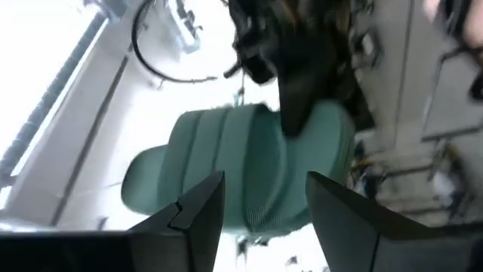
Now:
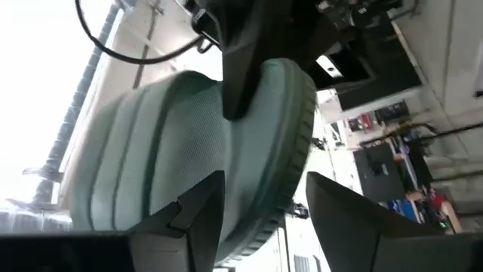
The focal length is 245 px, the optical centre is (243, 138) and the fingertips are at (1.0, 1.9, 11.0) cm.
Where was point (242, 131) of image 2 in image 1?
[296, 148]
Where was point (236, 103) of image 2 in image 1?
[296, 125]
